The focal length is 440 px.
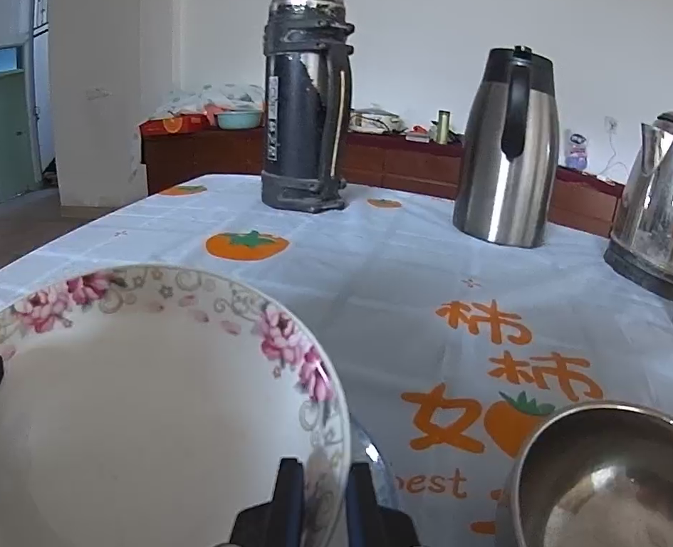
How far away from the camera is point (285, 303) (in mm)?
344

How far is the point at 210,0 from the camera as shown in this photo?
101.31 inches

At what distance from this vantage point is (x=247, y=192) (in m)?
0.700

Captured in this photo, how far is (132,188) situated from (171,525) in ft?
11.623

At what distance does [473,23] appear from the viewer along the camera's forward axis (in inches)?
85.31

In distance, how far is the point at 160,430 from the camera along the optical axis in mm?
152

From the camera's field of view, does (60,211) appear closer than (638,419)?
No

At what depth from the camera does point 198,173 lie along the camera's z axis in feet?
8.532

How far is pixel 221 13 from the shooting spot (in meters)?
2.594

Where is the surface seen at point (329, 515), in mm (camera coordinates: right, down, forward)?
(-2, 62, 101)

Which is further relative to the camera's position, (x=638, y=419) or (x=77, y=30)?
(x=77, y=30)

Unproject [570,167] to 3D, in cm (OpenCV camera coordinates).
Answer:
(134.2, -67.3, 223.4)

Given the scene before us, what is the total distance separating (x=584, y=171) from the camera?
2214 mm

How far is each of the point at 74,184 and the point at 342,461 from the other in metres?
4.259

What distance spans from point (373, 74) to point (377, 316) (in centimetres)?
249.3

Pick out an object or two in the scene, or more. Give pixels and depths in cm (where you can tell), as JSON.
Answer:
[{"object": "steel bowl", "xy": [645, 538], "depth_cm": 12.2}, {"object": "glass dish", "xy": [374, 467]}]

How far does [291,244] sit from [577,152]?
7.677 feet

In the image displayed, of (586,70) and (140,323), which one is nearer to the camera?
(140,323)
